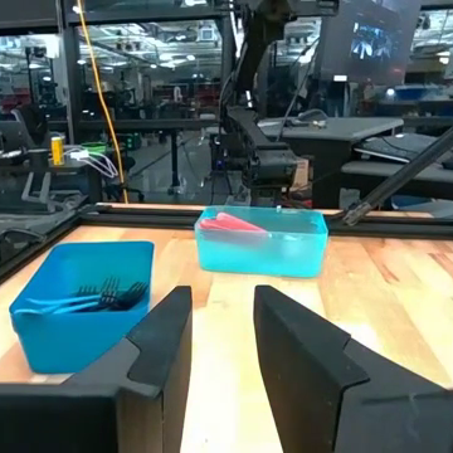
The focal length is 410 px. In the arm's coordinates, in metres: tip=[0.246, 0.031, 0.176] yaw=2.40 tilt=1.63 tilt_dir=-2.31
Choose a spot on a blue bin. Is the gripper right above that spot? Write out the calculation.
Blue bin: pixel (61, 340)
Going straight down, the gripper lands: below the picture
Gap right in the picture ≈ -0.121 m
Gap up in the picture ≈ 0.220 m
Picture right, in the arm's axes = (cos(yaw), sin(yaw)) = (cos(2.40), sin(2.40)) = (-0.737, 0.675)
Picture up, in the arm's axes = (-sin(yaw), cos(yaw)) = (-0.675, -0.737)
Move = gap right × picture right + gap up × picture up = -0.121 × (-0.737, 0.675) + 0.220 × (-0.675, -0.737) = (-0.059, -0.244) m
Target = tip + move = (0.246, 0.031) + (-0.059, -0.244) = (0.187, -0.213) m
Length of the move = √((-0.059)² + (-0.244)²) = 0.251 m
Lined up (within 0.02 m)? 0.251 ≥ 0.02, so no
